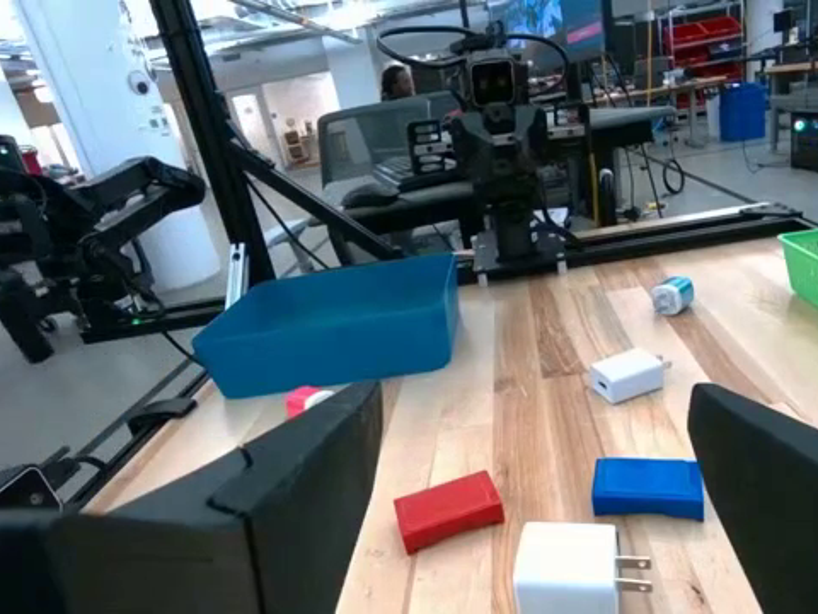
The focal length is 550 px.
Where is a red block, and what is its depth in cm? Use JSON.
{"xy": [454, 509], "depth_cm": 33.0}
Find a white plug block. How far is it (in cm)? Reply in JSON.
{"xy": [627, 374], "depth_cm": 42.9}
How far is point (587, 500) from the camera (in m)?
0.342
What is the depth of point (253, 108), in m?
3.566
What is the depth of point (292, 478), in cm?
6.8
